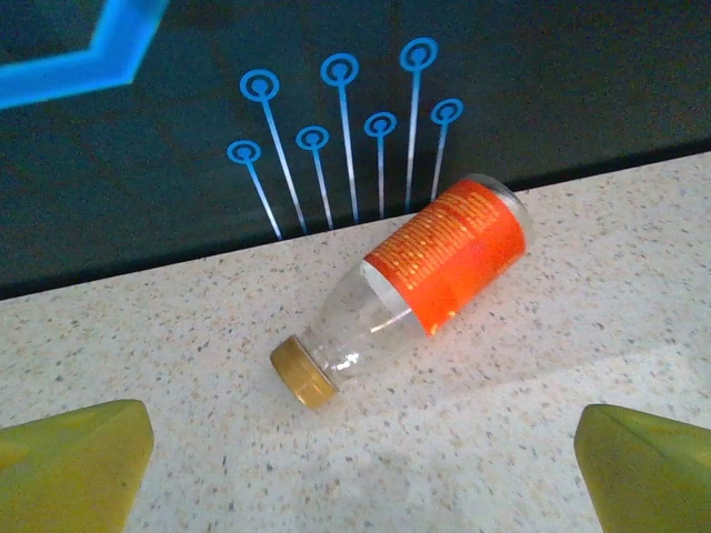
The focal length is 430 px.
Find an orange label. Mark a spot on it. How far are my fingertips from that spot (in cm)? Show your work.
Where the fingertips would meet: pixel (361, 424), depth ≈ 9.3 cm
Orange label: pixel (464, 238), depth ≈ 22.5 cm
Ahead = object depth − fingertip depth = 22.5 − 9.3 = 13.2 cm
Right of the fingertips ≈ 5.6 cm
Down from the fingertips ≈ -4.9 cm
Distance = √(ahead² + right² + down²) = √(13.2² + 5.6² + (-4.9)²) = 15.2 cm
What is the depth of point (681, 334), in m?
0.26
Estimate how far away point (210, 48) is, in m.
0.17
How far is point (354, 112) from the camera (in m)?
0.22
